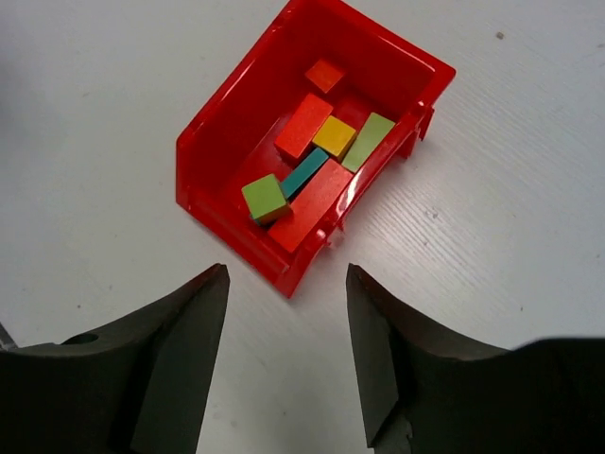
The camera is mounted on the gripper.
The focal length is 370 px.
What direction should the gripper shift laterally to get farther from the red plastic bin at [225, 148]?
Right.
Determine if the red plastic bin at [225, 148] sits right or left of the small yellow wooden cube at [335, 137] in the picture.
Left.
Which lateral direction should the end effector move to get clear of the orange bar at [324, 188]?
Left.
